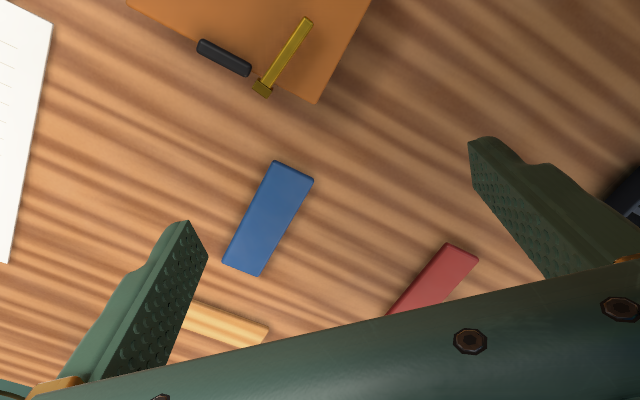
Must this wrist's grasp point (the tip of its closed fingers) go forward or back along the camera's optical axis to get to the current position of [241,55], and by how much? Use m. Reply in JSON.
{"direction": "forward", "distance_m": 0.095}

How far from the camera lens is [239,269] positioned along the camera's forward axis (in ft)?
1.216

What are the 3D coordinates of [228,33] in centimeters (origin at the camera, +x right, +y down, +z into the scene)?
(-5.7, -10.5, 24.1)

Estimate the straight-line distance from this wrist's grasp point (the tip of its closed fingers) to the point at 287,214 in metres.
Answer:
0.192

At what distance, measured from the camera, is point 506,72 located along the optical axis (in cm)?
29.3

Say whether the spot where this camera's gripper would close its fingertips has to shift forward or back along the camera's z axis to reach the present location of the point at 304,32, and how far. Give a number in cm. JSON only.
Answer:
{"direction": "forward", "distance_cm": 7.4}

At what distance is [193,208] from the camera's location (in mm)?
347

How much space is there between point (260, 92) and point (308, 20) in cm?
5.1

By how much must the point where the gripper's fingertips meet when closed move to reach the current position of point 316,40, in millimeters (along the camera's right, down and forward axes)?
(-5, -102, 91)

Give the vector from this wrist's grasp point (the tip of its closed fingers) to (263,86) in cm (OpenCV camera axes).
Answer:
(-3.9, -7.2, 8.8)

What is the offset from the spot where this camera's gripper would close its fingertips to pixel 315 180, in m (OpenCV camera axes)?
(-0.007, -0.018, 0.182)

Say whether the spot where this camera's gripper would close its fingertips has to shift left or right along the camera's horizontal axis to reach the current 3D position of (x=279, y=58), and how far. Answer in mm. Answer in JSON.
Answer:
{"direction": "left", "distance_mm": 28}

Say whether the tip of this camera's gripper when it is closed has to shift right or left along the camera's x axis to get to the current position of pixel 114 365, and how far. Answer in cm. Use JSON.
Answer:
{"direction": "left", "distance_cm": 5.5}

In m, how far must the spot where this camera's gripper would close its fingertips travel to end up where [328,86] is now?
0.169

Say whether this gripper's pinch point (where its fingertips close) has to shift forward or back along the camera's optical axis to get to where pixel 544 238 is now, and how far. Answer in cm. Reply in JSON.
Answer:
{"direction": "back", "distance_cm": 5.8}

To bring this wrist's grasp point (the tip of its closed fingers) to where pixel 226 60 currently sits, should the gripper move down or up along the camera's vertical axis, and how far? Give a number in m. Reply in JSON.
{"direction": "up", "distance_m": 0.089}

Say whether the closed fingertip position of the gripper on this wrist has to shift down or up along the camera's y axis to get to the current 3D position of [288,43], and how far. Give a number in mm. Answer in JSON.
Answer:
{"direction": "up", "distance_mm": 95}

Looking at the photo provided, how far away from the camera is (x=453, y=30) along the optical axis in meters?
0.278
